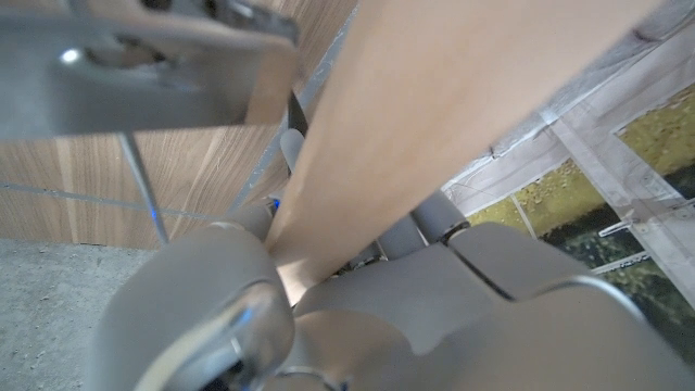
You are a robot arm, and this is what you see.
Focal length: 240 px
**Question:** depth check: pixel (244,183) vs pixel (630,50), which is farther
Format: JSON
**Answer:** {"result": "pixel (244,183)"}

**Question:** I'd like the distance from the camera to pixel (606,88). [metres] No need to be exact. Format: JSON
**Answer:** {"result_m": 0.30}

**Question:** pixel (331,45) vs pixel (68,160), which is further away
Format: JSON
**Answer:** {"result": "pixel (68,160)"}

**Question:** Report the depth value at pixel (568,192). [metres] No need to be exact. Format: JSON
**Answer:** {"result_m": 0.30}

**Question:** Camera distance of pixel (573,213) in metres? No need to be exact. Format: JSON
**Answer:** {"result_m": 0.29}

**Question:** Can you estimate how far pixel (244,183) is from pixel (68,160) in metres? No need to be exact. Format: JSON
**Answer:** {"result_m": 0.25}

